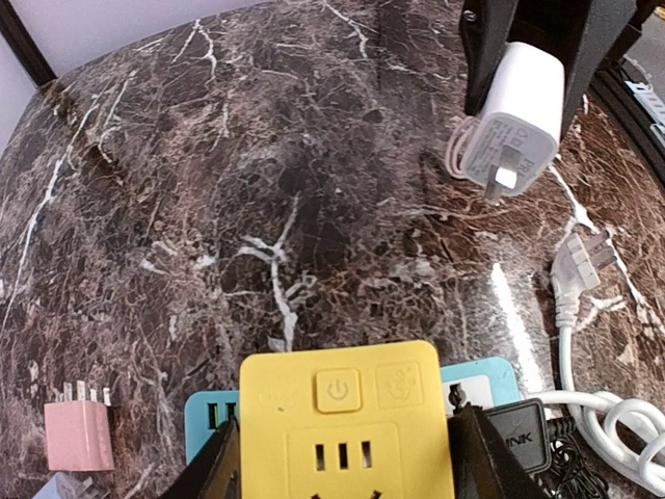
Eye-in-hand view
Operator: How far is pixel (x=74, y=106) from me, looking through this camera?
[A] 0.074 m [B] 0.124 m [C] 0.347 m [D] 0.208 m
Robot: [C]
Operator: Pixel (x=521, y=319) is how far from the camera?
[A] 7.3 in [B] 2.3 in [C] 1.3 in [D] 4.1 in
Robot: [A]
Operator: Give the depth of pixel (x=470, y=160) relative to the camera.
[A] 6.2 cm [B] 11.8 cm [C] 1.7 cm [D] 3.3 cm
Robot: [B]
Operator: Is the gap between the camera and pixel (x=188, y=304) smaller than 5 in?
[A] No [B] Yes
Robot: [A]
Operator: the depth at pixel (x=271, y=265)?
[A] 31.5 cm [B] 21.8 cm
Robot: [B]
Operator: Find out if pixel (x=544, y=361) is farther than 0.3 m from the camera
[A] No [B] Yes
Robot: [A]
